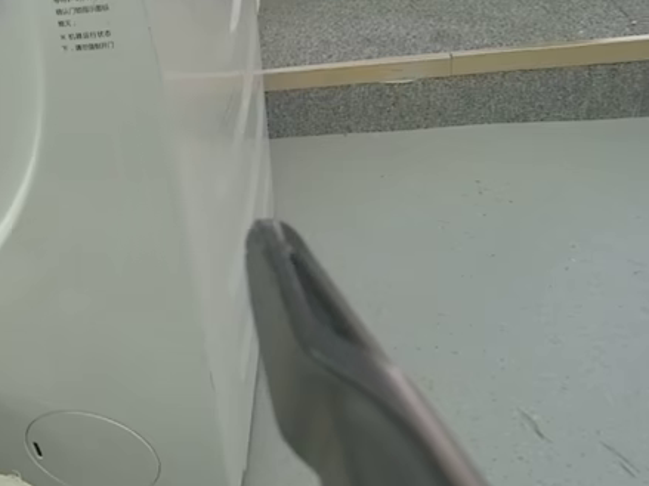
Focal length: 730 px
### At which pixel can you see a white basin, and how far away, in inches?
No white basin in view, so I can't say.

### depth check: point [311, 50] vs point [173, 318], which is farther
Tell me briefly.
Point [311, 50] is deeper.

